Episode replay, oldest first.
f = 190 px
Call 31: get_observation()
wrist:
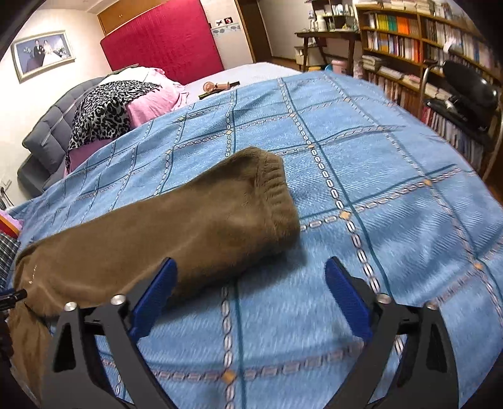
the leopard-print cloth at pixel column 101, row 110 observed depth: 71 cm
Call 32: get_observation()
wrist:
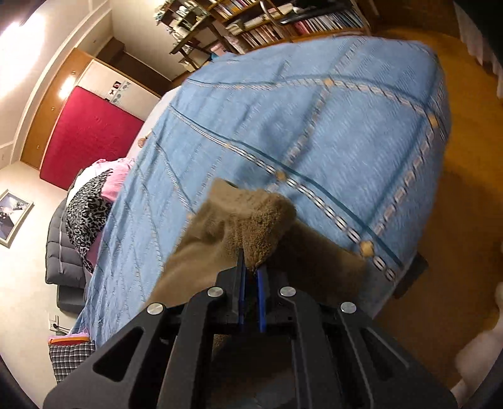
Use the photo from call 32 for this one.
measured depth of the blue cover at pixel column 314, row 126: 20 cm
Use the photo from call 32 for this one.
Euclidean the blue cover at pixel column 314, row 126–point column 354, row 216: 12 cm
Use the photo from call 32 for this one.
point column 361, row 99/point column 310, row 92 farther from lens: point column 310, row 92
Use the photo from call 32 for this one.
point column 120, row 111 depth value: 256 cm
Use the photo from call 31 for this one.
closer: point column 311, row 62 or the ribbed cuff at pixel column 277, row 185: the ribbed cuff at pixel column 277, row 185
